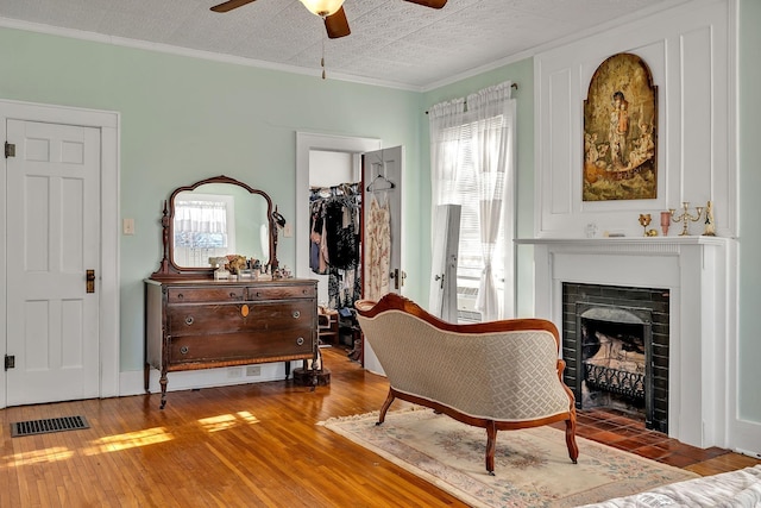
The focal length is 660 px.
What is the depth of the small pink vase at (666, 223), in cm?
422.7
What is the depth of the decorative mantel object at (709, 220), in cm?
398.4
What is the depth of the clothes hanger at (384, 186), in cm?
603.9
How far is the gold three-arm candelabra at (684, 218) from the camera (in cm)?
411.7
